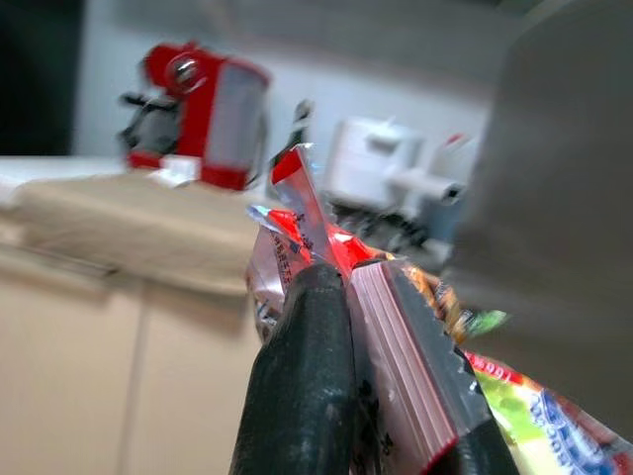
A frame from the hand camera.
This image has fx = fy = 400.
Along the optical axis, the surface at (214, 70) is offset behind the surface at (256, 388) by 773 millimeters.
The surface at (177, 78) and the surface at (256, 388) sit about 896 millimeters from each other.
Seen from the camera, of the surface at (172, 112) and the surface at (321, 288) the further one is the surface at (172, 112).
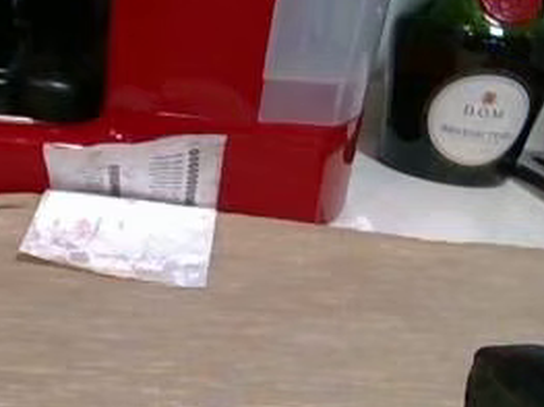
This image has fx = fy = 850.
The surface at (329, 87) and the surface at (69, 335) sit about 176 millimeters from each other.
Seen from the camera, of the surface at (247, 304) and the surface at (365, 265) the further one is the surface at (365, 265).
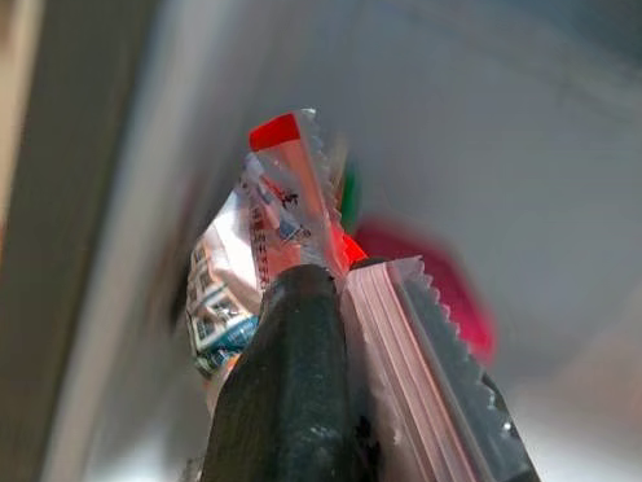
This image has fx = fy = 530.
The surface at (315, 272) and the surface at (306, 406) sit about 29 millimeters from each other.
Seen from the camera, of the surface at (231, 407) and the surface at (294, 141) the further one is the surface at (294, 141).
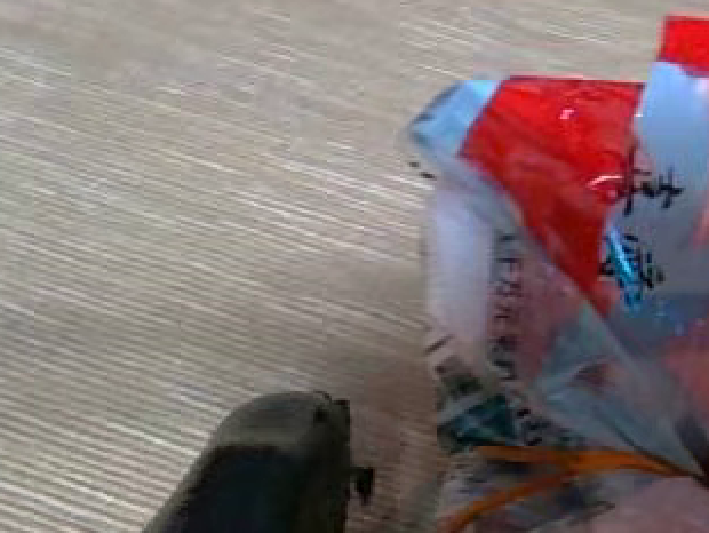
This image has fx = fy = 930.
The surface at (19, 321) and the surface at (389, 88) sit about 76 millimeters from each other.
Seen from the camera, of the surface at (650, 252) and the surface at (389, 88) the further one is the surface at (389, 88).
